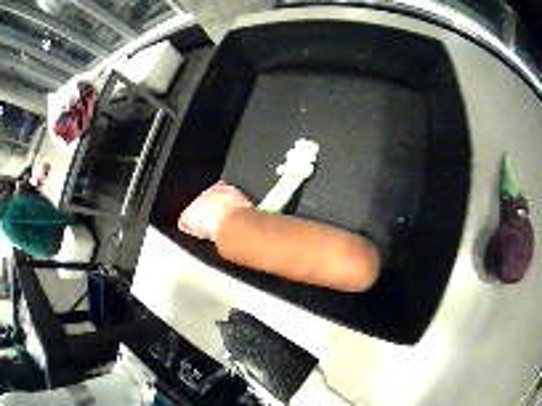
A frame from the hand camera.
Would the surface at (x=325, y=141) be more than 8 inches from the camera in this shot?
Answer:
Yes.
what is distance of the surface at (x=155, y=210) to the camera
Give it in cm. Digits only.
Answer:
27.2
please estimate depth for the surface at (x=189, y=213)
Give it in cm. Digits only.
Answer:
30.5
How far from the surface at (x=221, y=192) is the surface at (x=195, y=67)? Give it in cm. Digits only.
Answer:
188.0
